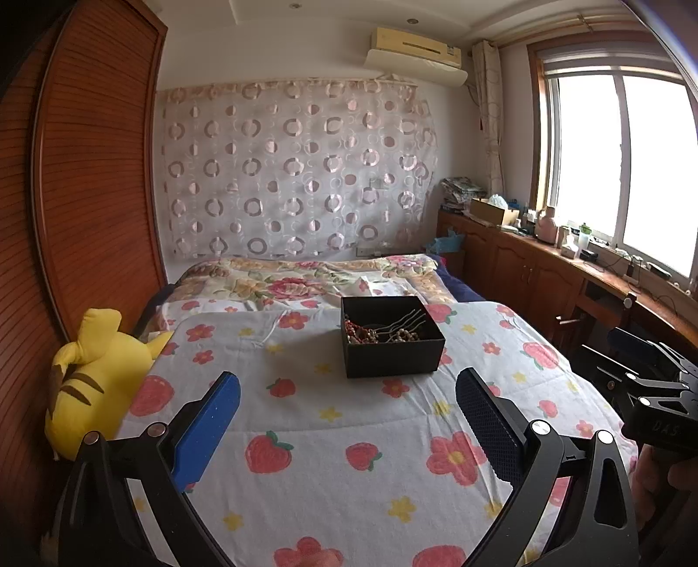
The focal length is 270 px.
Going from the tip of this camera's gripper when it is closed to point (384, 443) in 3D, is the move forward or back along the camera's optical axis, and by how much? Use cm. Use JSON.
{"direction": "forward", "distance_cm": 12.0}

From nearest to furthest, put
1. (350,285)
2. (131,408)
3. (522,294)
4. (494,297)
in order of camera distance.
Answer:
(131,408) → (350,285) → (522,294) → (494,297)

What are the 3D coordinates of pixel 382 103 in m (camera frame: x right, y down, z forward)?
(0.273, -1.554, 1.735)

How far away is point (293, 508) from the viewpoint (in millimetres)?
178

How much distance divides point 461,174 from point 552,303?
59.90 inches

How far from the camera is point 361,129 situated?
1819mm

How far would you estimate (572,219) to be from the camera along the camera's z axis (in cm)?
136.8

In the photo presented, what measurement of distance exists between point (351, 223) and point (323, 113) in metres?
0.954

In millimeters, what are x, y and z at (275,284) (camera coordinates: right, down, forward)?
(-344, -60, 1238)

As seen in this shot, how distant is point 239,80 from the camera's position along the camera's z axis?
4.733ft

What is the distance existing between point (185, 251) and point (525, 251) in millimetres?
2508

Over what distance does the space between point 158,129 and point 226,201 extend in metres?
0.919

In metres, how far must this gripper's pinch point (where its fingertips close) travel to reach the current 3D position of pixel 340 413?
0.187

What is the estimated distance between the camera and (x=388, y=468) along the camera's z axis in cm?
22.2

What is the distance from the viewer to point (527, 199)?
1657 mm

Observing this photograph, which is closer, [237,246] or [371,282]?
[371,282]

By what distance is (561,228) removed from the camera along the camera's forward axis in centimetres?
125.4

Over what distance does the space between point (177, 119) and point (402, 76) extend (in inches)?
73.37

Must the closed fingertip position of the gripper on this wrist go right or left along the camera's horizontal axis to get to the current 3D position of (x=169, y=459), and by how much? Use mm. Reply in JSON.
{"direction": "left", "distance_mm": 52}

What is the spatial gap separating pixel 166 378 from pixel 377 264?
4.206ft

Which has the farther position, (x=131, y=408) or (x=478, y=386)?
(x=131, y=408)

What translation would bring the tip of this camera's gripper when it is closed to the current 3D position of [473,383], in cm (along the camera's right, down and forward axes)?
(4.9, -0.1, -3.8)

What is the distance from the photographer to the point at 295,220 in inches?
80.86

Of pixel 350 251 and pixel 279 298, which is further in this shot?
pixel 350 251

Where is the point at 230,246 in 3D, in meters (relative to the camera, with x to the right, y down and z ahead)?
(-0.957, -0.412, 2.017)

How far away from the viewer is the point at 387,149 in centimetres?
192.1

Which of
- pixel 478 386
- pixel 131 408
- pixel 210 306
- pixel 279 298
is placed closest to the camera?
pixel 478 386
